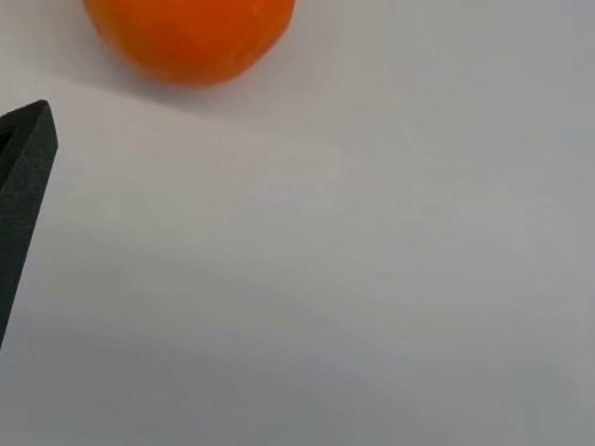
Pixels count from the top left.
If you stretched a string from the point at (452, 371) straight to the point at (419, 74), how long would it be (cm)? 12.7 cm.
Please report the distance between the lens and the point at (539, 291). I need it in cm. 33.2 cm.
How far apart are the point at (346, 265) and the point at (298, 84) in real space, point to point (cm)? 7.8 cm.
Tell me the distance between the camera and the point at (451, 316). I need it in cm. 32.1 cm.
